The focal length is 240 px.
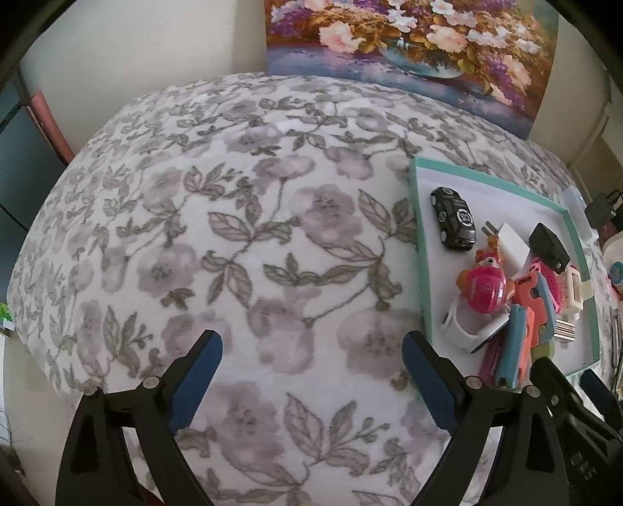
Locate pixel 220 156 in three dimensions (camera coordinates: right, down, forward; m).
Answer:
(-0.115, -0.142, 0.266)

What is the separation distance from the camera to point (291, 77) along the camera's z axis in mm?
373

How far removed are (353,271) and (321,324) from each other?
5.1cm

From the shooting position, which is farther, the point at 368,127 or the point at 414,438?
the point at 368,127

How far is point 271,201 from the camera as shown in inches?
9.08

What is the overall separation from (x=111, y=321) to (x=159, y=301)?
0.072 metres

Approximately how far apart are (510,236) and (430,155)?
0.146 metres

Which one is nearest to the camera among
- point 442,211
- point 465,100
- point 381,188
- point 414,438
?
point 414,438

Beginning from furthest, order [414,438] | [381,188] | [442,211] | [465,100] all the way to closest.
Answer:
1. [465,100]
2. [381,188]
3. [442,211]
4. [414,438]

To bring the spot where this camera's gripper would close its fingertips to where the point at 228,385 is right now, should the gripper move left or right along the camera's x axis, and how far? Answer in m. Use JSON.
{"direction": "left", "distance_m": 0.062}

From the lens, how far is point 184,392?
2.50 inches

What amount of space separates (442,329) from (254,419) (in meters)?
0.161

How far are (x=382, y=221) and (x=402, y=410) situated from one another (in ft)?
0.548

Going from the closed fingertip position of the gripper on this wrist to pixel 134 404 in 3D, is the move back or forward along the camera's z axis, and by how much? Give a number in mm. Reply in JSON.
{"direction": "back", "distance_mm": 80}

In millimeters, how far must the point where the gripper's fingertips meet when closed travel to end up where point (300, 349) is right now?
50

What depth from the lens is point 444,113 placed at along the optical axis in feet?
1.037

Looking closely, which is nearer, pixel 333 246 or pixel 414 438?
pixel 414 438

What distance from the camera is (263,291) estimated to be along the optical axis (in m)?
0.192

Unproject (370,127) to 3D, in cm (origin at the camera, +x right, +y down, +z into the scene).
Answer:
(8.3, -19.3, 28.2)

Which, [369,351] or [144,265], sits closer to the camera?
[369,351]

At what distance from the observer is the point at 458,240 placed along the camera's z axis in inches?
7.24

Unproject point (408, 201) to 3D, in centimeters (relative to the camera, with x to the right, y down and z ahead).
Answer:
(10.2, -6.9, 22.8)

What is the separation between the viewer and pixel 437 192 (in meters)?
0.210

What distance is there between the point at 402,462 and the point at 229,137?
40.8 centimetres

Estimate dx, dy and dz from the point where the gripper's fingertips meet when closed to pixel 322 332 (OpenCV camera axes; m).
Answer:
(0.010, 0.014, 0.047)

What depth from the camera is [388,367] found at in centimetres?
16.4

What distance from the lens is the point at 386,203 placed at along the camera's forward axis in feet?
0.743
